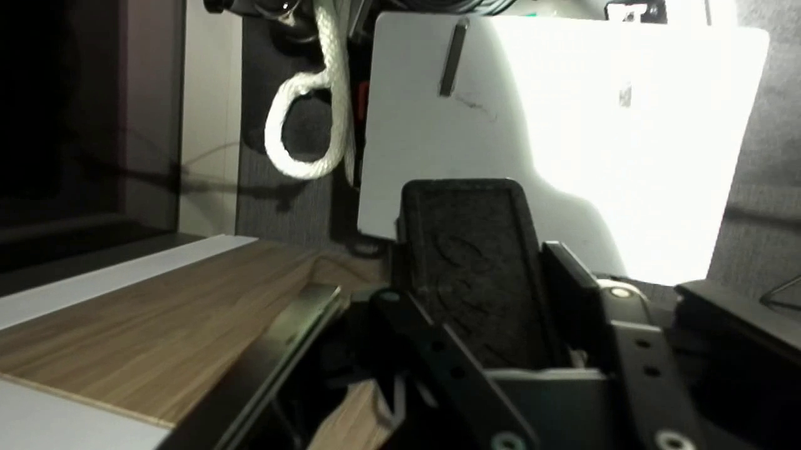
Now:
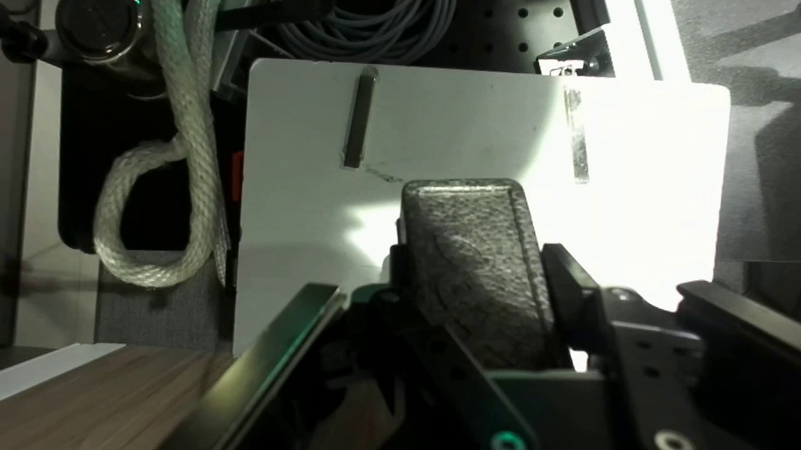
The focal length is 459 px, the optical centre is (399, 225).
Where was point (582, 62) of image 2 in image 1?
[645, 7]
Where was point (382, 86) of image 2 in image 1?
[472, 33]
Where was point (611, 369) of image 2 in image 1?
on the gripper
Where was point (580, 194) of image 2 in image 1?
[622, 121]
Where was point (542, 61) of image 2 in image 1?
[611, 6]
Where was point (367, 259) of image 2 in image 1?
[452, 164]
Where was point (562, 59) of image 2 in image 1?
[629, 3]
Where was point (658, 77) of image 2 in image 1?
[708, 22]
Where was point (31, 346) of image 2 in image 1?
[190, 233]
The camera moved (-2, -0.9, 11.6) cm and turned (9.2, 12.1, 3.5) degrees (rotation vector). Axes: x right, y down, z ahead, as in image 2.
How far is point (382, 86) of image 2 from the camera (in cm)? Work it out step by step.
Same point in image 1: (472, 33)
Lens distortion: small
Without the rotation = (472, 33) rotated by (-9.2, -12.1, -3.5) degrees = (364, 115)
Parallax in y = 115 - 86 = 29 px
Pixels from centre = 115 - 225 = -110 px
Depth = (focal length * move down - pixels from centre * move ahead) / parallax = (459 * (-0.9) - (-110) * 11.6) / 29 = (-413.1 - (-1276)) / 29 = 862.9 / 29 = 29.8 cm
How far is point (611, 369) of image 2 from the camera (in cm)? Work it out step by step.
Same point in image 1: it moves with the camera, so can't triangulate
Depth ≈ 9.4 cm
